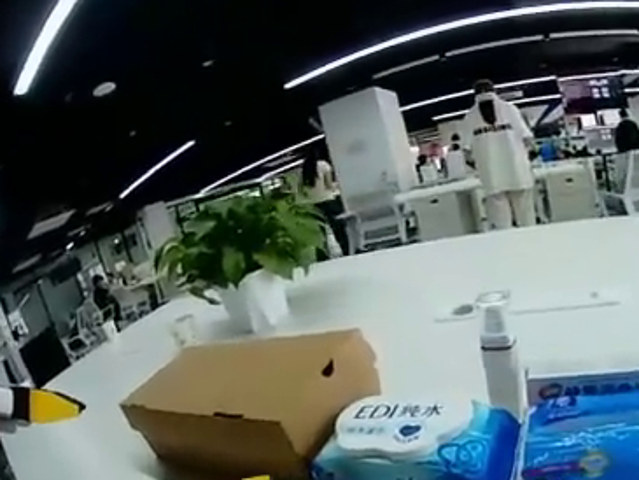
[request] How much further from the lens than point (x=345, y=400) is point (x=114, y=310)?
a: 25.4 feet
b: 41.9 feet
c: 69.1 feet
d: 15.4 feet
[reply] d
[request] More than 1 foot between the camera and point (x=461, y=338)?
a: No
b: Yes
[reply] b
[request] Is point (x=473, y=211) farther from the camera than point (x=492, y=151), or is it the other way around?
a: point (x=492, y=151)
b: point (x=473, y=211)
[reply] b
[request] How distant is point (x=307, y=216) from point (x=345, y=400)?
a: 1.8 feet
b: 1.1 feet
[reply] a
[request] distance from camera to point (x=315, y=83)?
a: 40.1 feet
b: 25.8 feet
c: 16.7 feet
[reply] c
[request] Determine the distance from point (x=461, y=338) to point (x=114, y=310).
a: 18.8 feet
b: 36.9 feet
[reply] a
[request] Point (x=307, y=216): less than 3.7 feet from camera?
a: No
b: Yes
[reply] b
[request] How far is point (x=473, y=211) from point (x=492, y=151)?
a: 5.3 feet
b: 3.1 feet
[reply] b
